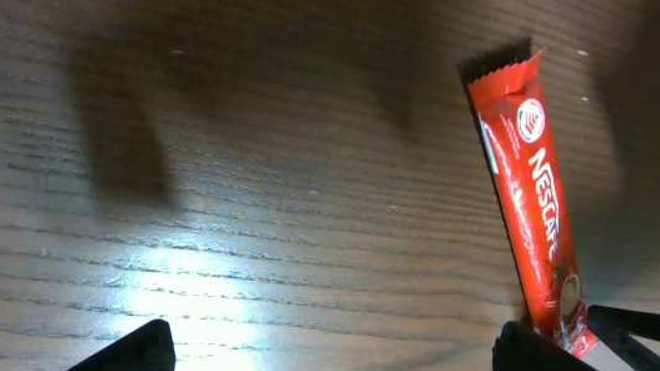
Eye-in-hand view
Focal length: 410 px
Q: Quick one: depth of the point at <405, 222>, in meters? Tell me briefly.
A: About 0.151 meters.
Q: Give the depth of the point at <128, 54> relative to the camera. Give it in meters. Tell me briefly.
A: Depth: 0.110 meters.
Q: Which is at a greater distance from the camera, the point at <457, 349> or the point at <258, 43>? Answer in a sentence.
A: The point at <457, 349> sits farther back.
Q: Quick one: how much further out is the point at <658, 256> than the point at <516, 341>, in meters? Answer in a sentence.
A: The point at <658, 256> sits 0.120 meters further back.
Q: I'm wondering how far the point at <457, 349> is from the point at <658, 256>. Give it in meters. Answer in a sentence.
A: I get 0.120 meters.
